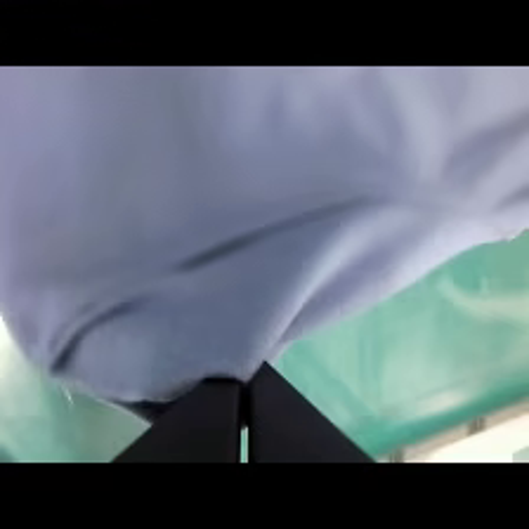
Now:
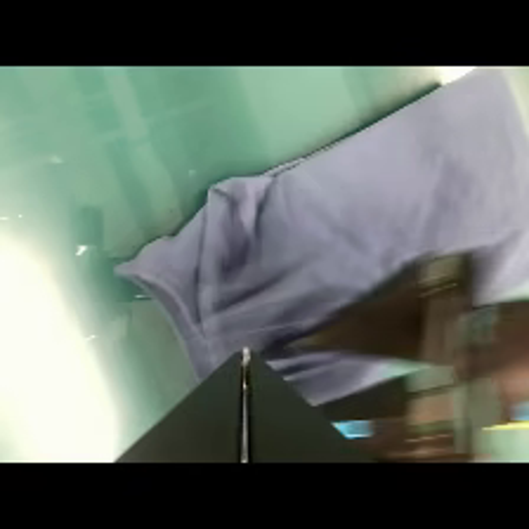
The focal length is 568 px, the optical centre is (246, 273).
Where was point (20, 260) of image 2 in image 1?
out of view
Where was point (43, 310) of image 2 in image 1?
out of view
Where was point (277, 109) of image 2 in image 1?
out of view
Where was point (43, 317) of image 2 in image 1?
out of view
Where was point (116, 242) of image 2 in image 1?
out of view
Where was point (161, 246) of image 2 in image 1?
out of view
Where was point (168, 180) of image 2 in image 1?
out of view
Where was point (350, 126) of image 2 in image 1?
out of view
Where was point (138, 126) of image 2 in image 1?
out of view
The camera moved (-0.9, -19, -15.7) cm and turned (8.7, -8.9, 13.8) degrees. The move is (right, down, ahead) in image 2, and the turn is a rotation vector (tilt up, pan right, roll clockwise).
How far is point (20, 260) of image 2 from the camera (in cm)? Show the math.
In image 1: out of view, so can't triangulate
Estimated depth ≈ 37.8 cm
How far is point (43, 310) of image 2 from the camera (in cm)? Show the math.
In image 1: out of view, so can't triangulate
Estimated depth ≈ 38.5 cm
